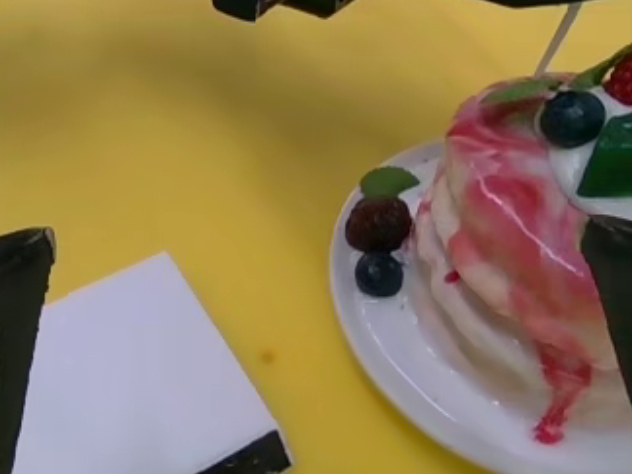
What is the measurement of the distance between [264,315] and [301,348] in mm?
16

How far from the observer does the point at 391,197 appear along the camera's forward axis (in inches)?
9.62

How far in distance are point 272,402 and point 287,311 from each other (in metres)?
0.032

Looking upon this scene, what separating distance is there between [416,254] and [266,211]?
60 mm

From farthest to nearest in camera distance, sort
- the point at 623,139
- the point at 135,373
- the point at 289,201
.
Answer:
1. the point at 289,201
2. the point at 135,373
3. the point at 623,139

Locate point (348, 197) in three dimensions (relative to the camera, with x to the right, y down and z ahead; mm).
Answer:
(11, -13, 256)

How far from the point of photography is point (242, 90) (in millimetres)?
301

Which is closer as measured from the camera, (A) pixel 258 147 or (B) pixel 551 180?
(B) pixel 551 180

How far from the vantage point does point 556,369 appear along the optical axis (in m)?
0.204

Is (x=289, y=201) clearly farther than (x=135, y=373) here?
Yes

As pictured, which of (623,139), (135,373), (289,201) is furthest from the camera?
(289,201)

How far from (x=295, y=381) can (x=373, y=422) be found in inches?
1.00

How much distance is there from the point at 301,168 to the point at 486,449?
0.117 meters

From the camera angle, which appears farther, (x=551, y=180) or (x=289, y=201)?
(x=289, y=201)

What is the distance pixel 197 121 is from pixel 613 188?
6.26 inches

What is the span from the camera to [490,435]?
217mm

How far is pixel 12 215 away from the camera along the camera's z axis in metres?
0.255

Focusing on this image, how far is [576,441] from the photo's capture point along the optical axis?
21.5 cm

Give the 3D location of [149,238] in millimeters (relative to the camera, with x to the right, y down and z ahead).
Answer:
(-55, 0, 255)

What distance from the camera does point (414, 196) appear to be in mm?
257

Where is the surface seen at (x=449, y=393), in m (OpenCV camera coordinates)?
(0.037, 0.043, 0.221)

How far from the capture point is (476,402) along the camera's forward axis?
22.0 cm

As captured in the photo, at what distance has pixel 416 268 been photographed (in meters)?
0.232
